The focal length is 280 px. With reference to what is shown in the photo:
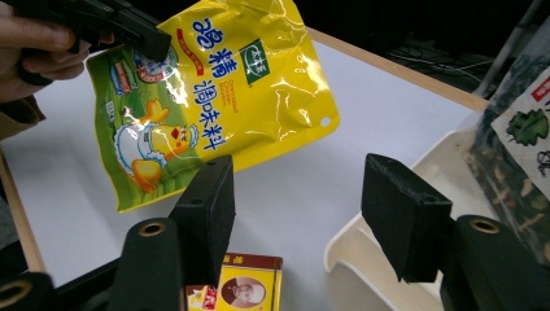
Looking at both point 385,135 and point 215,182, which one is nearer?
point 215,182

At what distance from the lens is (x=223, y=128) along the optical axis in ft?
0.69

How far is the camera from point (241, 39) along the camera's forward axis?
215 millimetres

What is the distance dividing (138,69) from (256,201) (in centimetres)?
16.3

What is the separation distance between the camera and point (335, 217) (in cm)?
27.9

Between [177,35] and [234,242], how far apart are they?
18.4 centimetres

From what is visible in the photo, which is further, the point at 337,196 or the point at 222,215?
the point at 337,196

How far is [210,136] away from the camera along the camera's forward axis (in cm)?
21.1

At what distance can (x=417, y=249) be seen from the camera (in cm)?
7.2

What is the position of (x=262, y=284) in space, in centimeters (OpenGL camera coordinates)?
(-0.9, -9.7, -21.1)

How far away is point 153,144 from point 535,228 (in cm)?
28.0

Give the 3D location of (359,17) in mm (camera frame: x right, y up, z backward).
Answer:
(458, 741, -1503)

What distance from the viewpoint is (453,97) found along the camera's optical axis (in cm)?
44.0

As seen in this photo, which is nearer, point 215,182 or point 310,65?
point 215,182

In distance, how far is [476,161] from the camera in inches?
9.93

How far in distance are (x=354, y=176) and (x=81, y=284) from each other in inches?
11.26

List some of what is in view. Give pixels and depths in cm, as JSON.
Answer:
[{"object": "box", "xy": [236, 285], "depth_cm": 21.1}]

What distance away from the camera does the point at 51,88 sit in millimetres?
431
